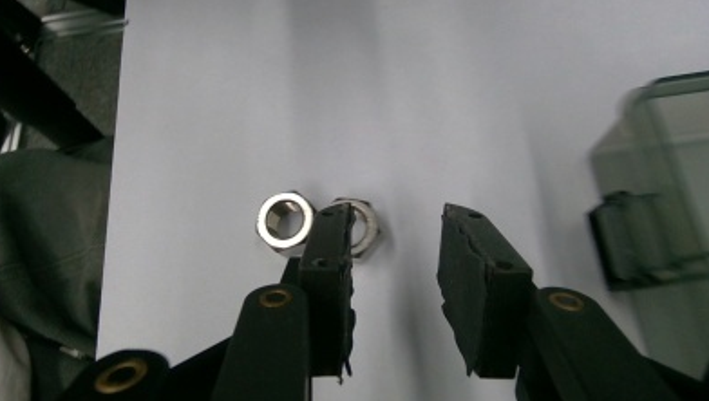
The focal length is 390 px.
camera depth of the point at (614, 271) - 120 millimeters
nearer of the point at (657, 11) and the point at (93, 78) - the point at (657, 11)
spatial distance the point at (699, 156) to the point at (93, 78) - 1221 millimeters
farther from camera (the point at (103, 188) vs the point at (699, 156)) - the point at (103, 188)
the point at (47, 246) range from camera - 260 millimeters
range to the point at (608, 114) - 148 millimeters
